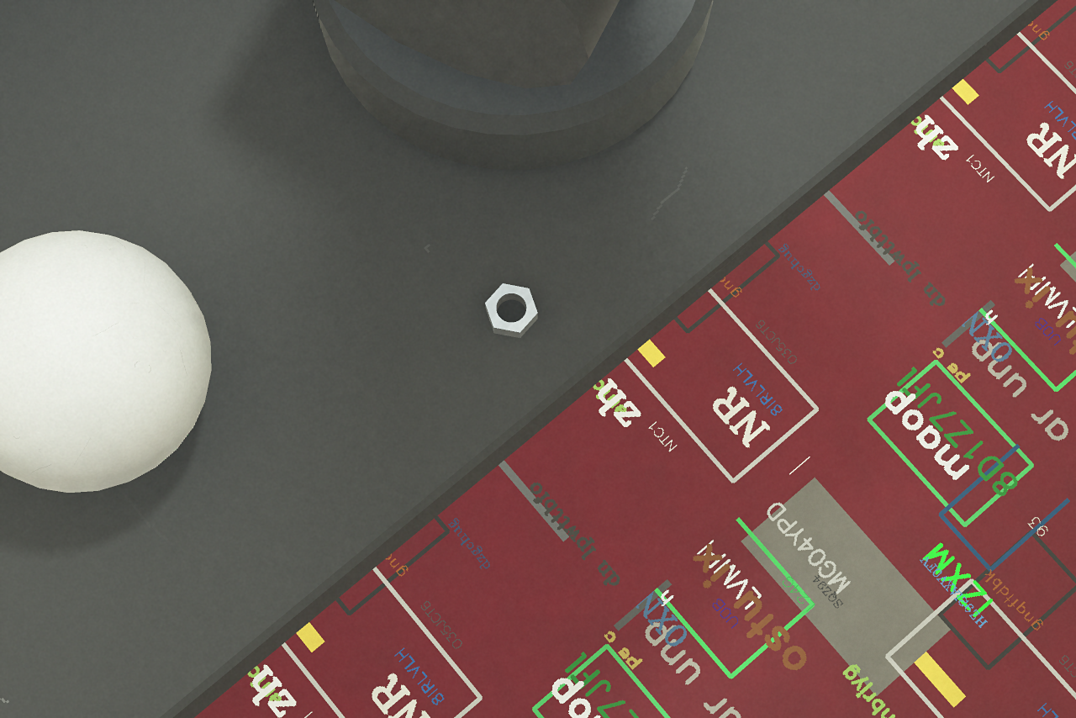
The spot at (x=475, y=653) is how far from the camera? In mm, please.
Estimated at 1320 millimeters.
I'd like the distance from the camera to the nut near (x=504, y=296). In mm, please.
Approximately 441 millimeters.
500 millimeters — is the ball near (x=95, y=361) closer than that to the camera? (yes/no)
yes
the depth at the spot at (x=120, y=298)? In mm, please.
Maybe 383 millimeters.
